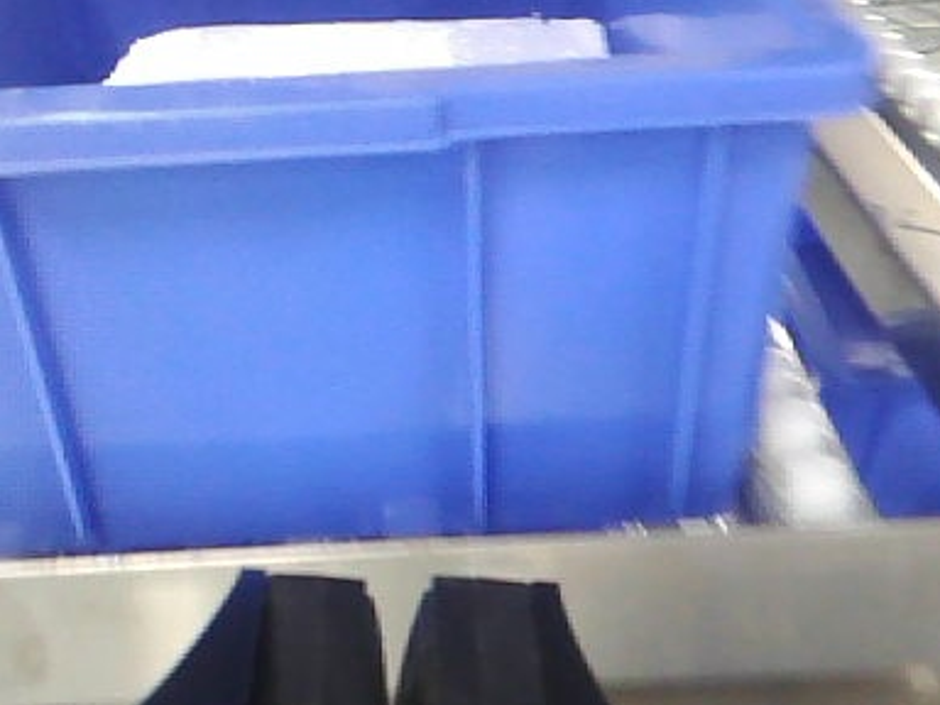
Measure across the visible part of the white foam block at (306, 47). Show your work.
Real size ≈ 23.7 cm
Edges: (124, 58), (603, 31)
Size in the image = √((603 - 124)² + (58 - 31)²) = 480 px
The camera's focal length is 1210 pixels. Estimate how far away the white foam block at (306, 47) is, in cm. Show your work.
Distance = focal length × real size / size in the image = 1210 × 23.7 / 480 = 59.7 cm
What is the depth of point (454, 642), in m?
0.104
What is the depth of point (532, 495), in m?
0.418
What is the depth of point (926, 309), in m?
0.522
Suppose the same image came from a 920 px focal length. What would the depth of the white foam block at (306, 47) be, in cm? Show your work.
Distance = focal length × real size / size in the image = 920 × 23.7 / 480 = 45.4 cm
